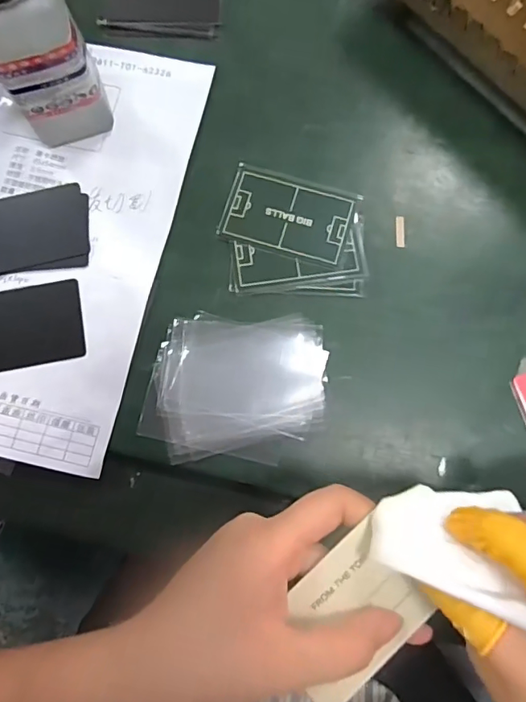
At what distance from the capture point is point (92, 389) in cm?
31.2

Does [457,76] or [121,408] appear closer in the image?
[121,408]

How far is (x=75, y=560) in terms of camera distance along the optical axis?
1.053 meters

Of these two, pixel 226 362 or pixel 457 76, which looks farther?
pixel 457 76

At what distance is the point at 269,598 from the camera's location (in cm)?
21.2

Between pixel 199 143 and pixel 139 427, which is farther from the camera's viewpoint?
pixel 199 143

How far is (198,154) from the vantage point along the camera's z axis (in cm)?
33.8

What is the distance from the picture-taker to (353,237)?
328 mm

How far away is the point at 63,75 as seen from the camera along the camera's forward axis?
0.281 m

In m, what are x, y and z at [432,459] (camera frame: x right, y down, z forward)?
(0.104, 0.066, 0.308)

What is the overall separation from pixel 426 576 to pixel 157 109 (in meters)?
0.332

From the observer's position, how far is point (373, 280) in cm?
32.4

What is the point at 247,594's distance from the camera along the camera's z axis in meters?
0.211

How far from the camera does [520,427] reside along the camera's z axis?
312 mm

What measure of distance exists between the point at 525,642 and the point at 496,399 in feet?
0.495

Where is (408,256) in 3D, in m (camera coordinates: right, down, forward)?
(0.097, -0.064, 0.328)

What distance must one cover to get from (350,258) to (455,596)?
20.3 centimetres

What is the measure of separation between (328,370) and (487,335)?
10.6 centimetres

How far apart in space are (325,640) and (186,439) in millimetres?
136

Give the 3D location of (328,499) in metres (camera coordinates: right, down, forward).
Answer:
(0.030, 0.068, 0.233)

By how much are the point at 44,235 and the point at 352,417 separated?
238 millimetres
